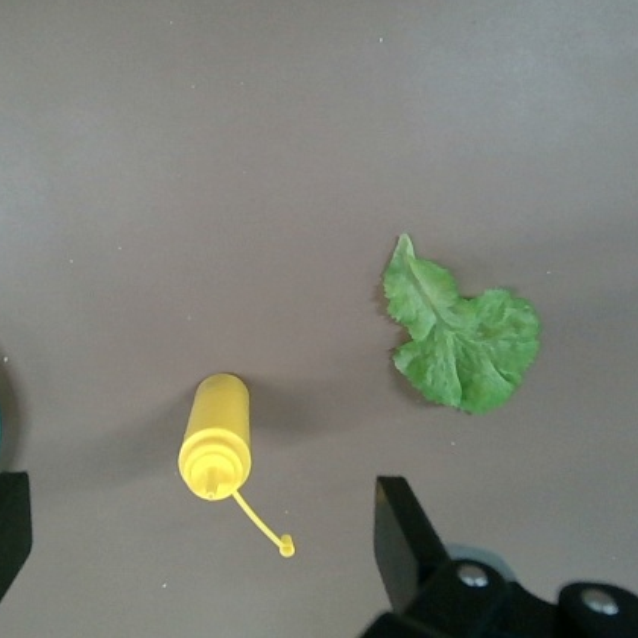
Could you check if the yellow mustard bottle is to the left or right of the green lettuce leaf in this image?
left

Determine whether a 0.12 meters forward translation of the gripper leaves the fingertips short of the point level with the yellow mustard bottle. Reply YES or NO.
YES

